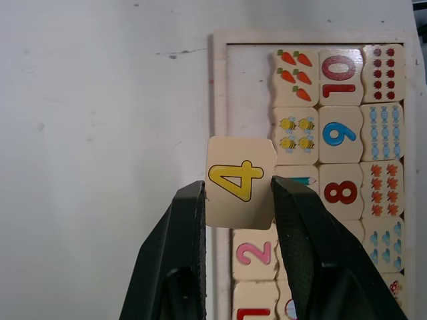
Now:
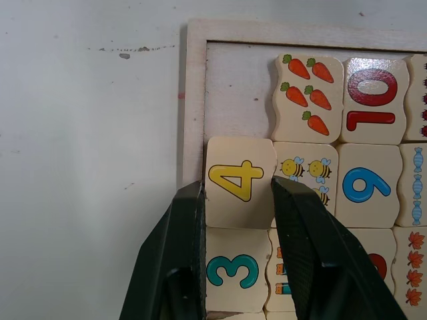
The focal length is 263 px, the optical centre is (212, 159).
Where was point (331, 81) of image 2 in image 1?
[310, 65]
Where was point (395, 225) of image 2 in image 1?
[361, 160]
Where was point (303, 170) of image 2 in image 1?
[295, 125]
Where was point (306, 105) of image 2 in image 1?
[294, 82]
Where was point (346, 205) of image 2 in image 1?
[326, 148]
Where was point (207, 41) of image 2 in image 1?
[226, 44]
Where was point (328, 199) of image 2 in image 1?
[313, 144]
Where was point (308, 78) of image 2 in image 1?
[295, 64]
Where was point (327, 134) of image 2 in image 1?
[309, 100]
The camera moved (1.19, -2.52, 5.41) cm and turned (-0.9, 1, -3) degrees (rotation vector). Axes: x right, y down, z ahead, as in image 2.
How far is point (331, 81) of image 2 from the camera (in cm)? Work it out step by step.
Match in image 1: (310, 65)
Lens distortion: small
Corrected for the turn = (310, 65) rotated by (0.9, -1, 3) degrees = (310, 66)
Disparity in x = 310 - 331 = -21 px
Pixels from centre = 310 - 212 = 98 px
Depth = (focal length * move right - pixels from centre * move ahead) / disparity = (263 * 1.19 - 98 * 5.41) / (-21) = (312.97 - 530.18) / (-21) = -217.21 / (-21) = 10.3 cm
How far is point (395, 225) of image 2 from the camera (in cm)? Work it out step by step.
Match in image 1: (361, 160)
Lens distortion: small
Corrected for the turn = (361, 160) rotated by (0.9, -1, 3) degrees = (355, 163)
Disparity in y = 163 - 225 = -62 px
Pixels from centre = 163 - 159 = 4 px
Depth = (focal length * move down - pixels from centre * move ahead) / disparity = (263 * (-2.52) - 4 * 5.41) / (-62) = (-662.76 - 21.64) / (-62) = -684.4 / (-62) = 11.0 cm
